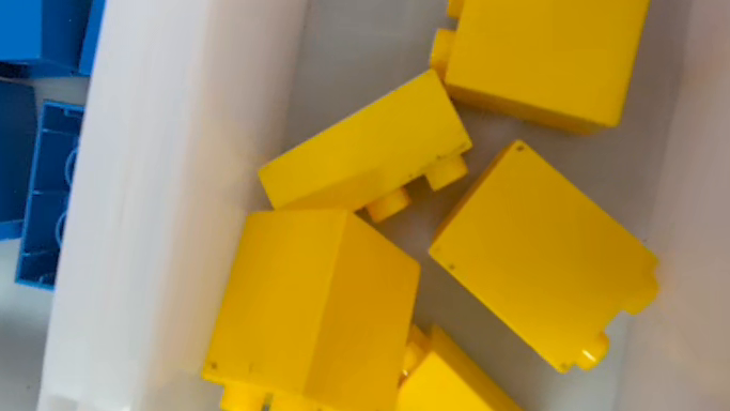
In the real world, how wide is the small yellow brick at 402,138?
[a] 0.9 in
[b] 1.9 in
a

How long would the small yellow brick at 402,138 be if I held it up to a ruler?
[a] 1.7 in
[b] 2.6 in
a

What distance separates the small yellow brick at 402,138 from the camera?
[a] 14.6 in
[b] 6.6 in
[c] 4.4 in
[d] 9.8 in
b

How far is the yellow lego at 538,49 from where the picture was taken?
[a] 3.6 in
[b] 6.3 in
b

